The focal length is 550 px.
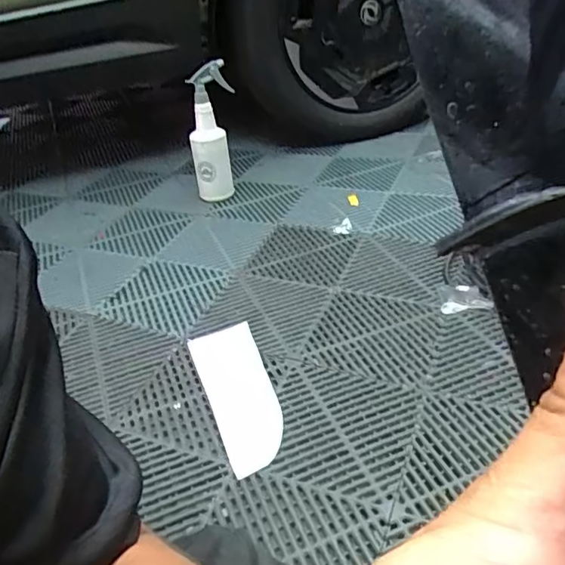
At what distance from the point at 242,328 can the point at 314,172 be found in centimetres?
66.2

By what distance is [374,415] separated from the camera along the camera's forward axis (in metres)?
0.728

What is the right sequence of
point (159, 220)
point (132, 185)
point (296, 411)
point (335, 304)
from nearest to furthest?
point (296, 411), point (335, 304), point (159, 220), point (132, 185)

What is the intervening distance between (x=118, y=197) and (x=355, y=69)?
2.449ft

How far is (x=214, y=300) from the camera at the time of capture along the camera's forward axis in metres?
0.996

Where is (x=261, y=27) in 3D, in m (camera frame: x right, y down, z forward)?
(-0.049, -0.604, 1.298)

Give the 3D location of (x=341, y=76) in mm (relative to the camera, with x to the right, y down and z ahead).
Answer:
(159, -553, 1472)

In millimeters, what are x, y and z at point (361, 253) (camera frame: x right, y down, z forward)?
(156, -57, 1082)

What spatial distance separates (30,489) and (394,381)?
608 millimetres

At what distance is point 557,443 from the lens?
12.2 cm

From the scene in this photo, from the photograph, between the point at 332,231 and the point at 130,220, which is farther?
the point at 130,220

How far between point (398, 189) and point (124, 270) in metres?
0.636

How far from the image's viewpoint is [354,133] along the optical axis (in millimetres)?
1555

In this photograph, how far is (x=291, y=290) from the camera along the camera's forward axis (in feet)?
3.267

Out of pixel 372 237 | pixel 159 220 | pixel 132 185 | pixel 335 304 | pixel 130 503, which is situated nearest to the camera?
pixel 130 503

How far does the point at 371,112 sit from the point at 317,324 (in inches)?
34.08

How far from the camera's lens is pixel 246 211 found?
49.86 inches

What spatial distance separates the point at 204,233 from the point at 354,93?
2.043 feet

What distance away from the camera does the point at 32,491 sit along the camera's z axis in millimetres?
236

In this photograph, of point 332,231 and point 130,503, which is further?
point 332,231

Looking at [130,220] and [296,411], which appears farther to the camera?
[130,220]

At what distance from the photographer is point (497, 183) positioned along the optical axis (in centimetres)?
16.3

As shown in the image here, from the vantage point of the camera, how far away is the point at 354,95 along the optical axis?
150.4 centimetres
